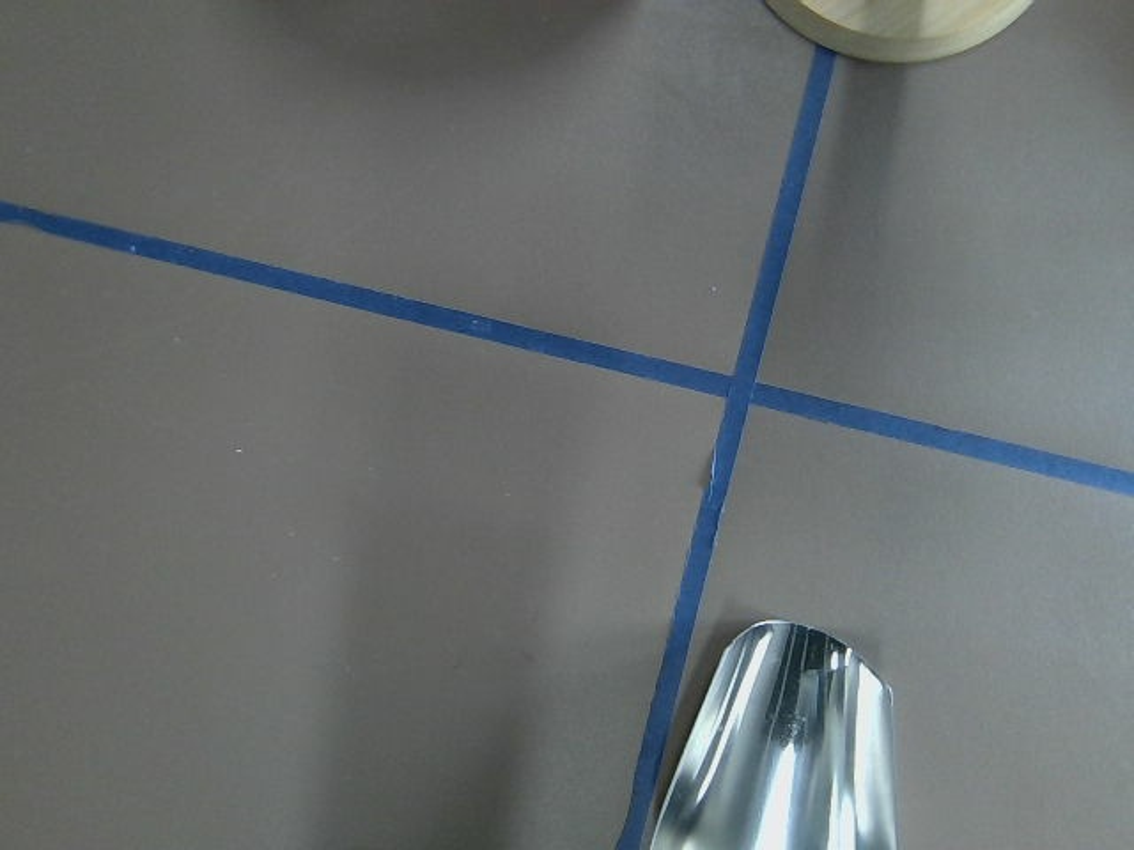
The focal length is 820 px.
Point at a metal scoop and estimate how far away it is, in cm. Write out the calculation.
Location: (785, 769)
Endpoints: (690, 735), (892, 735)
Apparent size = 892 − 690 = 202 px
Real size ≈ 8.4 cm
Depth = focal length × real size / apparent size = 820 × 8.4 / 202 = 34.1 cm
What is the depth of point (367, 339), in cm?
37.4
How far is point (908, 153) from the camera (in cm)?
36.4
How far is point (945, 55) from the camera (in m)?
0.363
